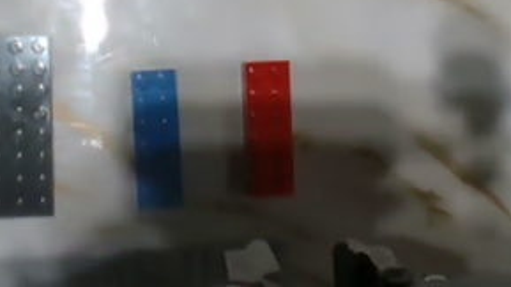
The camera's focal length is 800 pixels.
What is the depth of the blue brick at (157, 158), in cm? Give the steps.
Physical size ≈ 4.9 cm
Opposite edges: (153, 72), (160, 208)
Size in the image = √((160 - 153)² + (208 - 72)²) = 136 px
Depth = focal length · physical size / size in the image = 800 · 4.9 / 136 = 28.8 cm
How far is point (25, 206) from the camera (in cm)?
28.3
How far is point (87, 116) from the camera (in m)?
0.286
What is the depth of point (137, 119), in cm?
28.4
